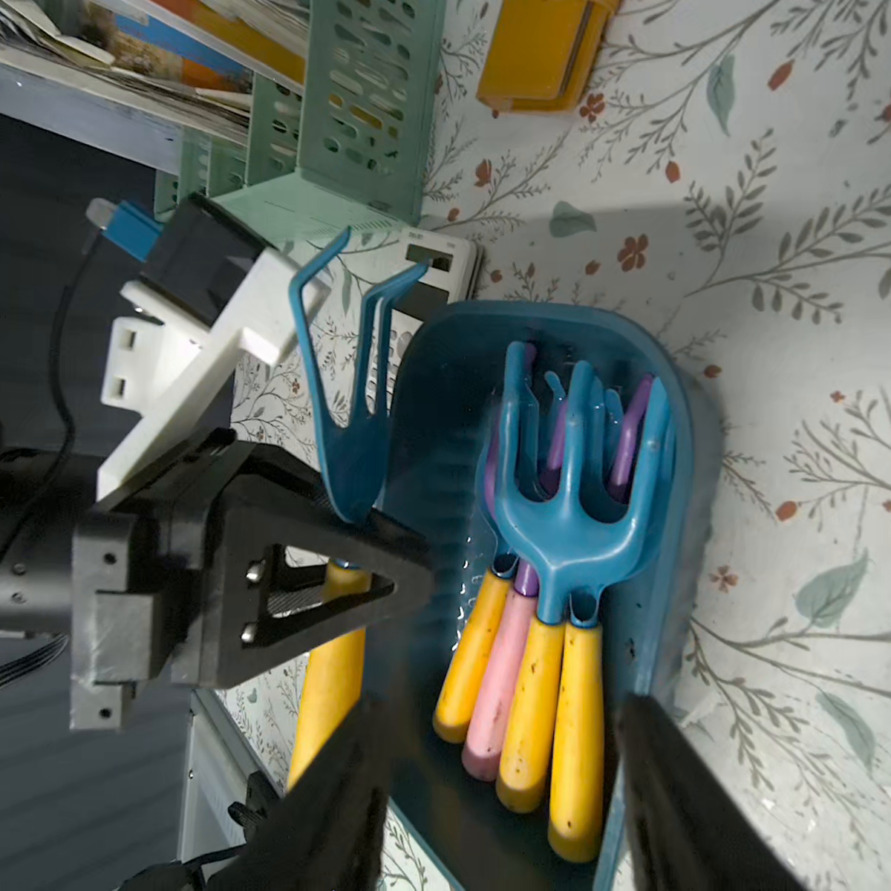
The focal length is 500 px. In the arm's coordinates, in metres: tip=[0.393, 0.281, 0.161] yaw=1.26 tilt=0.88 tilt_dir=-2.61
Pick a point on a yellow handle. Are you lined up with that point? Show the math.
Yellow handle: at (475, 644)
Where the gripper would land, going straight down: (757, 592)
Error right in the image ≈ -0.131 m
Error up in the image ≈ -0.040 m
Image right, in the arm's axes = (cos(yaw), sin(yaw)) = (cos(1.26), sin(1.26)) = (0.306, 0.952)
Image up, in the arm's axes = (-sin(yaw), cos(yaw)) = (-0.952, 0.306)
Move = error right × image right + error up × image up = -0.131 × (0.306, 0.952) + (-0.040) × (-0.952, 0.306) = (-0.002, -0.137) m
Target = tip + move = (0.393, 0.281) + (-0.002, -0.137) = (0.391, 0.144) m
Length of the move = √((-0.002)² + (-0.137)²) = 0.137 m
Lined up (within 0.02 m)? 0.137 ≥ 0.02, so no
